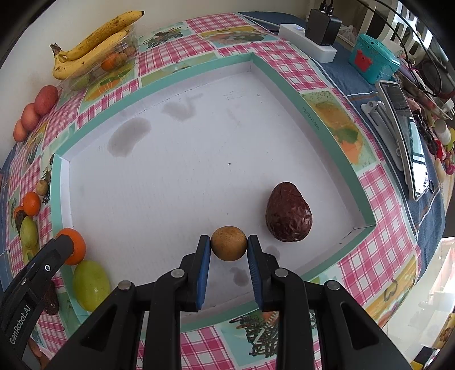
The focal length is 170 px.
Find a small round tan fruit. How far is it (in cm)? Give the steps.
Position in the image: (228, 240)
Opposite edges: (228, 226), (228, 261)
Size in pixels = 261 - 226 = 35 px
Physical size ~ 2.5 cm
Distance from the camera = focal length * physical size / size in pixels = 170 * 2.5 / 35 = 12.1 cm
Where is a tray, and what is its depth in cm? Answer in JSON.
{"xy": [190, 156], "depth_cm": 15.7}
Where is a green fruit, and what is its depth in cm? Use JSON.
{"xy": [90, 281], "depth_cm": 10.4}
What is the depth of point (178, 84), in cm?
16.8
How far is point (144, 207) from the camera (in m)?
0.147
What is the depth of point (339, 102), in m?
0.173
